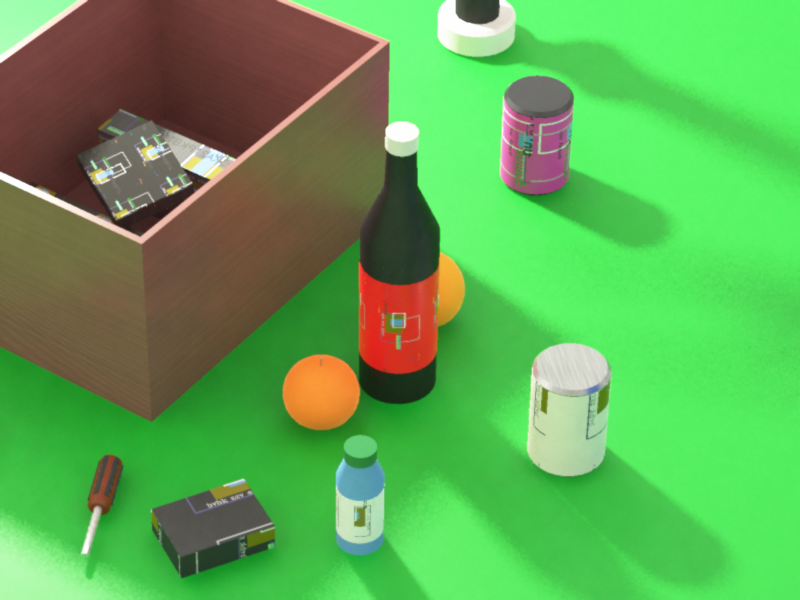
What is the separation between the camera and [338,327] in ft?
9.23

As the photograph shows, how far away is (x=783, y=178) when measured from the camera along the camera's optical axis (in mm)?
3016

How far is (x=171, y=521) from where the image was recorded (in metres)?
2.56

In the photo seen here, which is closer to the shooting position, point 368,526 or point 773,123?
point 368,526

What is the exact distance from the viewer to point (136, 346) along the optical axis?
2.65 meters

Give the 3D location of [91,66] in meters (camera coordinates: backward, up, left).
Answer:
(-2.917, 0.243, 0.321)

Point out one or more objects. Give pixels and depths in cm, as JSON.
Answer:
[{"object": "bottle", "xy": [360, 497], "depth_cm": 252.2}]

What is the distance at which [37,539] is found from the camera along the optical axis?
2.58 meters

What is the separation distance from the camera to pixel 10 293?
272.4 cm

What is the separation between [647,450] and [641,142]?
494mm

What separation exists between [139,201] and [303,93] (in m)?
0.23

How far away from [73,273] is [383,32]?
698 mm

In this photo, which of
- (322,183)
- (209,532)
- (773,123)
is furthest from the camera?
(773,123)

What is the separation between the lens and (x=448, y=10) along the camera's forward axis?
10.468 ft

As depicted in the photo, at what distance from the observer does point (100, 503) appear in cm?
258.8

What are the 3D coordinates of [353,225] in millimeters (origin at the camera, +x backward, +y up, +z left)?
(-2902, 77, 48)

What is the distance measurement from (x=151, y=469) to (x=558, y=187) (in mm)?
594
